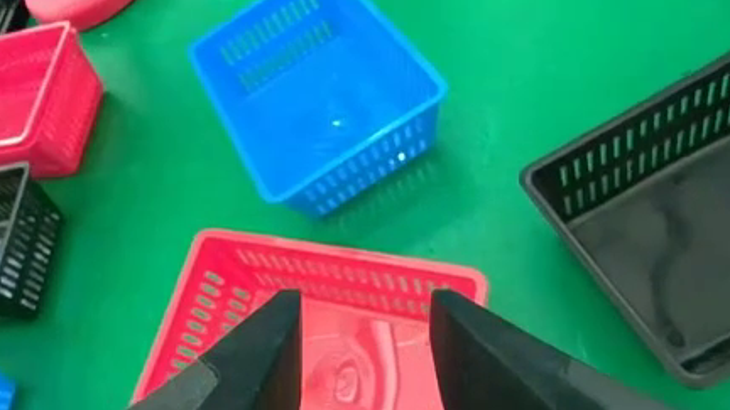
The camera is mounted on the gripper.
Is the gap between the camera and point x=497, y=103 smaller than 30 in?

Yes.

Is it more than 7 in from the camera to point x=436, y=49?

Yes.

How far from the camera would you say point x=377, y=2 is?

16.4 in.

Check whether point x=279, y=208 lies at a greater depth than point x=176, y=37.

No.

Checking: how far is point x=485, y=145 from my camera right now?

13.2 in.

